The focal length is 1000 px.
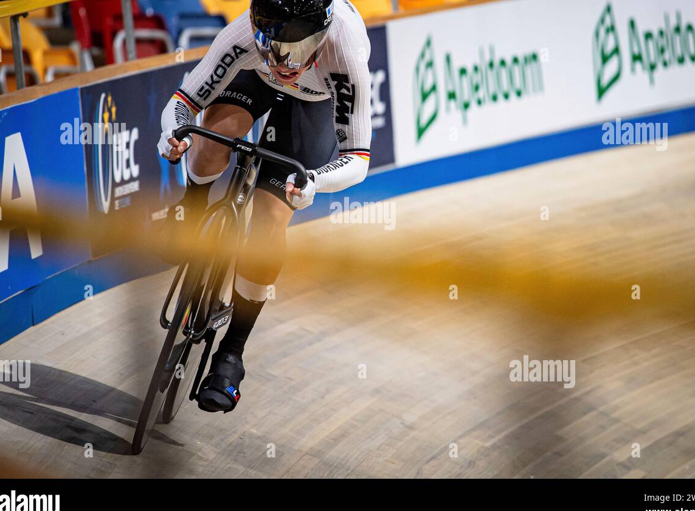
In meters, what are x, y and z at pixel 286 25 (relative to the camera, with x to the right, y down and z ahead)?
(-0.19, -0.70, 3.02)

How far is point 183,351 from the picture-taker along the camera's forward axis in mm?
3451

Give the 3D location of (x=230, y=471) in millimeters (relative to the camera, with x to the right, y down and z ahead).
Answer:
(-393, 723, 3352)

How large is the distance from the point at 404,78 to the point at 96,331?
9.46 feet

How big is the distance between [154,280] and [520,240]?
208 centimetres

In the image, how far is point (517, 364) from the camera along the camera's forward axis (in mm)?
4172

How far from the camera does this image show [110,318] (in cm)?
455

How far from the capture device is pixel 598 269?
17.3ft

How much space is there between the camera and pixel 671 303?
4788 mm

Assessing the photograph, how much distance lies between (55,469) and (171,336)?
1.90 feet

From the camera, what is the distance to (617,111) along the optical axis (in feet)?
25.0

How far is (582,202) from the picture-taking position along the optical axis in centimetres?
641

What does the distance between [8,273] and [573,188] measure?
12.8ft

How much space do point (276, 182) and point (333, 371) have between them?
3.21 ft

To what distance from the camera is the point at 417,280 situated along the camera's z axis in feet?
17.0

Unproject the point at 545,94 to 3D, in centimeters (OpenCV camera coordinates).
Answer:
(144, -117, 722)

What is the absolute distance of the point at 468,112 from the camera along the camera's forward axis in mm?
6807

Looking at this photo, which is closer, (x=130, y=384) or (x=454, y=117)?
(x=130, y=384)

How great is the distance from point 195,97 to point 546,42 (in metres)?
4.27

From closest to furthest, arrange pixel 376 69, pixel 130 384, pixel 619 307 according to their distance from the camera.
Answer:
1. pixel 130 384
2. pixel 619 307
3. pixel 376 69
